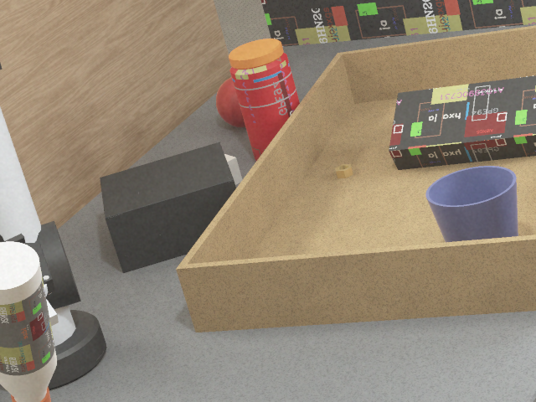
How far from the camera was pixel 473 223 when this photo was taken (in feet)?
4.833

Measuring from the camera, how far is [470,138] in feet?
5.737

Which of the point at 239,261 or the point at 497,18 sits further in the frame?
the point at 497,18

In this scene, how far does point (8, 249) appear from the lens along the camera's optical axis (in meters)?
1.121

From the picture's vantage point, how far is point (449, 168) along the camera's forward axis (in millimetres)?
1775

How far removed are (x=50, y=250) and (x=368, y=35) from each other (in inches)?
38.17

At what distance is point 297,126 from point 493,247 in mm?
496

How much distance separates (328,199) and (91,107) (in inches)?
19.29

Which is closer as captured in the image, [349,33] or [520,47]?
[520,47]

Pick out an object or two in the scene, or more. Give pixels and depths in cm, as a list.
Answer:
- jar (263, 90): 188.0 cm
- box (165, 204): 172.5 cm

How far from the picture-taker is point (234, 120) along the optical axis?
2.060 meters

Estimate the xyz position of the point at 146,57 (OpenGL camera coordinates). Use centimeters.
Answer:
(-17.9, 21.3, -225.2)

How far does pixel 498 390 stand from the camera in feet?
4.323

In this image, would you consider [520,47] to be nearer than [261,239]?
No

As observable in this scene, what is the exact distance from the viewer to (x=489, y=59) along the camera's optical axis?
6.449 ft

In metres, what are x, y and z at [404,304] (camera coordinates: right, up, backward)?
(0.132, -0.100, -1.470)

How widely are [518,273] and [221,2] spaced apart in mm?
4455

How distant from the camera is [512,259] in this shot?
141.0cm
